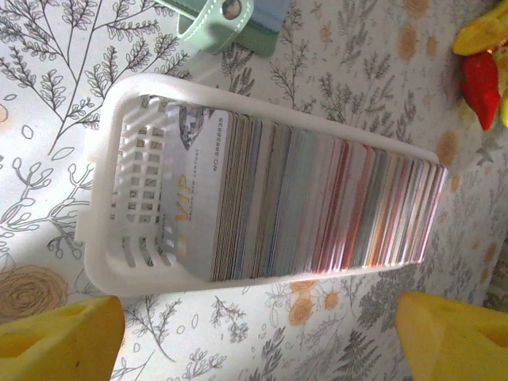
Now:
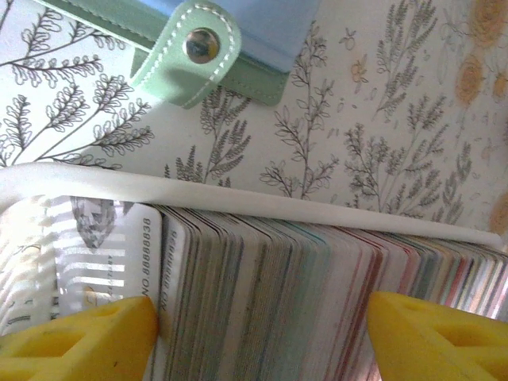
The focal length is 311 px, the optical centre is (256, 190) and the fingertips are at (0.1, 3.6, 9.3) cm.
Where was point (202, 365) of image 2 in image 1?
[241, 202]
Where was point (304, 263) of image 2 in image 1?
[299, 143]
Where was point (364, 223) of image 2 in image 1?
[339, 132]
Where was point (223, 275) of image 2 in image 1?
[251, 143]
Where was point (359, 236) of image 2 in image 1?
[334, 138]
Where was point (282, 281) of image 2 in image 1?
[286, 154]
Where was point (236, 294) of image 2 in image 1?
[259, 157]
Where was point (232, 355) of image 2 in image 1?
[259, 200]
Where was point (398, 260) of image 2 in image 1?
[360, 152]
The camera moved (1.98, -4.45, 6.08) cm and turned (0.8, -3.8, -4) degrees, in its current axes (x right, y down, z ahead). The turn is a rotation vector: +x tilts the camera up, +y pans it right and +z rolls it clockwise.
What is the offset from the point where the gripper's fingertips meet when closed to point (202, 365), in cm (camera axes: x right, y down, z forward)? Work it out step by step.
In image 1: (241, 202)
Lens distortion: small
Corrected for the turn = (241, 202) rotated by (-0.8, 3.8, 4) degrees = (261, 206)
Shift in y = 206 - 365 = -159 px
Pixels from centre = 206 - 190 = 16 px
Depth = (focal length · move down - pixels from centre · move ahead) / shift = (311 · (-4.45) - 16 · 6.08) / (-159) = (-1383.95 - 97.28) / (-159) = -1481.23 / (-159) = 9.3 cm
Right of the camera = (x - centre x) · depth / focal length = (202 - 256) · 9.3 / 311 = -1.6 cm
Down from the camera = (y - centre y) · depth / focal length = (365 - 190) · 9.3 / 311 = 5.2 cm
From the fingertips = (right, down, depth) - fingertips = (-1.6, 5.2, 9.3) - (0.1, 3.6, 9.3) = (-1.7, 1.6, 0.0) cm
Would closing now pinch that exact spot? maybe
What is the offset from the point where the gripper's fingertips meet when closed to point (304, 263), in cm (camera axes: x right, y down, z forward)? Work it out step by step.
In image 1: (299, 143)
Lens distortion: small
Corrected for the turn = (299, 143) rotated by (-0.8, 3.8, 4) degrees = (323, 151)
Shift in y = 151 - 263 = -112 px
Pixels from centre = 151 - 190 = -39 px
Depth = (focal length · move down - pixels from centre · move ahead) / shift = (311 · (-4.45) - (-39) · 6.08) / (-112) = (-1383.95 - (-237.12)) / (-112) = -1146.83 / (-112) = 10.2 cm
Right of the camera = (x - centre x) · depth / focal length = (304 - 256) · 10.2 / 311 = 1.6 cm
Down from the camera = (y - centre y) · depth / focal length = (263 - 190) · 10.2 / 311 = 2.4 cm
From the fingertips = (right, down, depth) - fingertips = (1.6, 2.4, 10.2) - (0.1, 3.6, 9.3) = (1.5, -1.2, 0.9) cm
Would closing now pinch that exact spot? maybe
